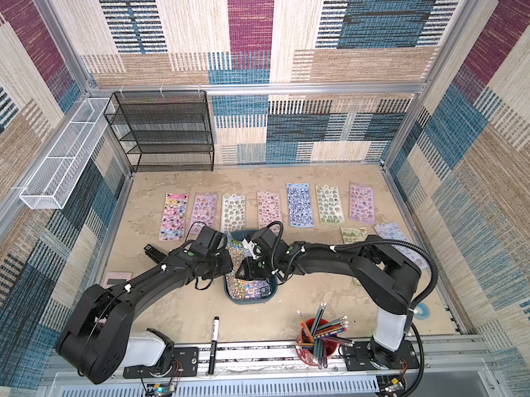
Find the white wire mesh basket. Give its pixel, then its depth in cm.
(54, 180), 72.8 cm
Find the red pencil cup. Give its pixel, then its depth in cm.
(317, 340), 72.5 cm
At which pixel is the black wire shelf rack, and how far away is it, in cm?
(155, 131), 112.1 cm
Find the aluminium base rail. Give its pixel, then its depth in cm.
(243, 363), 75.7 cm
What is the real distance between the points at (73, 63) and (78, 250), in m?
0.602
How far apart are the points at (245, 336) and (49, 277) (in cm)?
59.0
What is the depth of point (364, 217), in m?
1.048
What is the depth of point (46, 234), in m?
0.758
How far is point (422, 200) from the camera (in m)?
1.031
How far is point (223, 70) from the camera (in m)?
0.924
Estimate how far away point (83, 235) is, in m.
0.929
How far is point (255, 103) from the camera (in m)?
1.030
